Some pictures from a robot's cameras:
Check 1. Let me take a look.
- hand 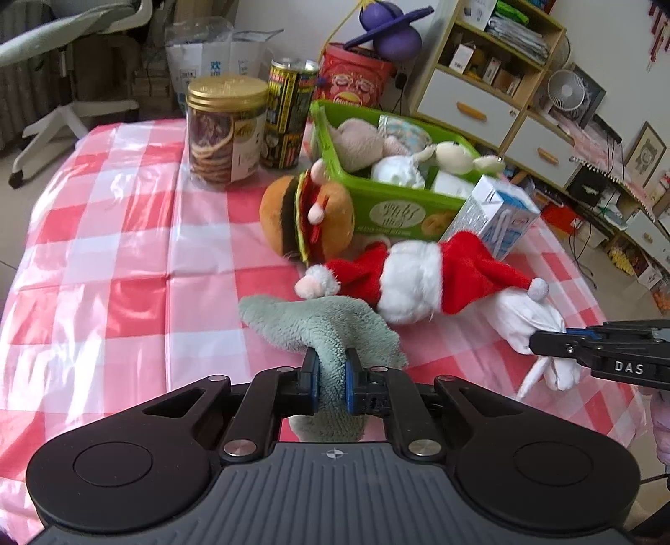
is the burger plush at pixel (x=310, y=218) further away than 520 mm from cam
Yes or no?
No
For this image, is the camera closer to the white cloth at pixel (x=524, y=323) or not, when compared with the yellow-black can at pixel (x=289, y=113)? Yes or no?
Yes
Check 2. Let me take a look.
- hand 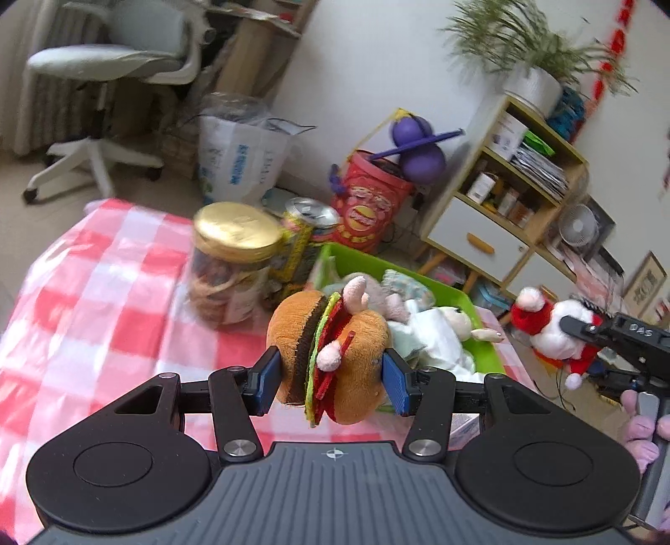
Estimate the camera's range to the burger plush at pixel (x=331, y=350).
127 mm
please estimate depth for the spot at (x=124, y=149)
885 mm
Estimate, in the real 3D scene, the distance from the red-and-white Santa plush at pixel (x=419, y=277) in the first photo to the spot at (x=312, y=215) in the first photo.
87 mm
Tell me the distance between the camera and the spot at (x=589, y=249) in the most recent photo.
1174 mm
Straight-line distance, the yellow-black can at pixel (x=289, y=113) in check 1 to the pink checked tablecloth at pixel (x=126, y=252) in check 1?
217 mm
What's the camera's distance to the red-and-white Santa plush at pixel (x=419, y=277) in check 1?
217 mm
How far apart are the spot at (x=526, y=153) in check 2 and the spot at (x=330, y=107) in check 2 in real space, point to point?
787 mm
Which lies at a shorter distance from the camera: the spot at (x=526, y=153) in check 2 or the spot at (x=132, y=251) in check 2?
The spot at (x=132, y=251) in check 2
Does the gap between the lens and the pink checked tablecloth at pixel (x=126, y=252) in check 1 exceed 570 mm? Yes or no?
No
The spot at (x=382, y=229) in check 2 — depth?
1182 mm
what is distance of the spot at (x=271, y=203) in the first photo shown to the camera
231 mm
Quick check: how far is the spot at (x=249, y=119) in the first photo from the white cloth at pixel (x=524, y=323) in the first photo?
298 mm
